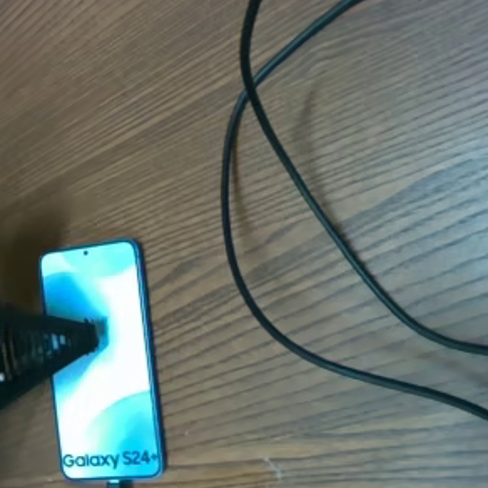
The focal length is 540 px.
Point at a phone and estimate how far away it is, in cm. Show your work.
Location: (111, 440)
Edge pixels: (90, 246), (114, 478)
Size in pixels = sqrt((114 - 90)**2 + (478 - 246)**2) = 233 px
Real size ~ 15.9 cm
Distance from the camera = focal length * real size / size in pixels = 540 * 15.9 / 233 = 36.8 cm
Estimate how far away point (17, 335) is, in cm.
32.0
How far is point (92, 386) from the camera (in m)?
0.376
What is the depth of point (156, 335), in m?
0.361
